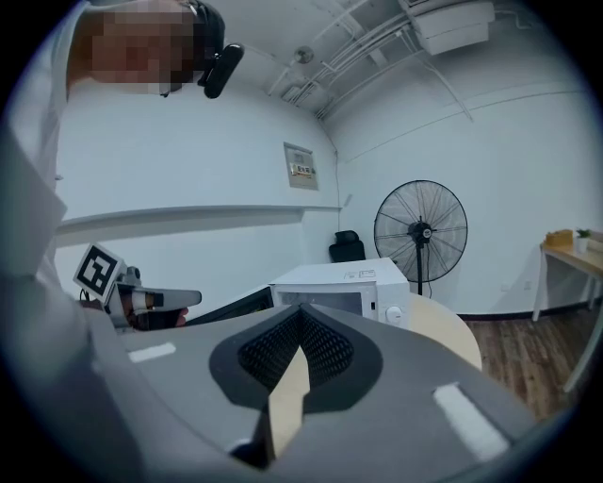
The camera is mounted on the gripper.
Operator: Is it the microwave @ [349, 283] or the standing fan @ [422, 231] that's closer to the camera?
Robot: the microwave
Operator: Am I right that the spot at [273, 239] is closer to the camera than the spot at [355, 212], or not? Yes or no?
Robot: yes
Operator: Report the depth value at the spot at [357, 181]. (in centimetres)
Robot: ~172 centimetres
Operator: Camera distance of the spot at [262, 135]? (in centimetres)
Robot: ~123 centimetres
Operator: the depth at the spot at [404, 131]? (in centimetres)
Robot: ~117 centimetres
